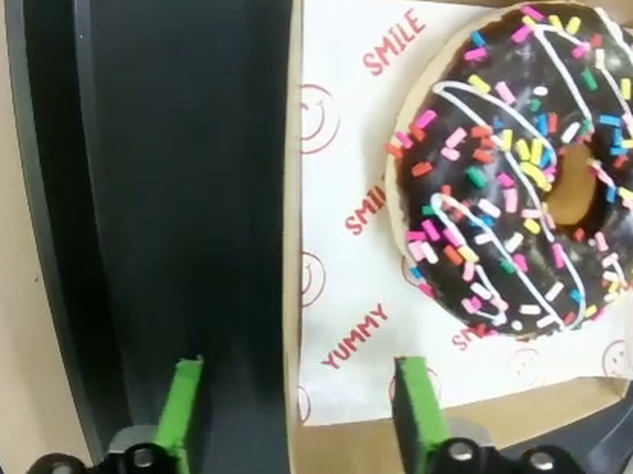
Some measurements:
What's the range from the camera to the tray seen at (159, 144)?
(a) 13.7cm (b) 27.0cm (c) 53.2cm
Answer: a
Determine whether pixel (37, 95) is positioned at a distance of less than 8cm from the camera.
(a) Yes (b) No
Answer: b
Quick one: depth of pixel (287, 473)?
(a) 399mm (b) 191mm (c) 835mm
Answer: b
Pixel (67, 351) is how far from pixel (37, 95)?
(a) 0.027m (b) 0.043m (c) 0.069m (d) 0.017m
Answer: c
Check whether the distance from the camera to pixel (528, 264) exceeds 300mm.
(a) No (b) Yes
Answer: a
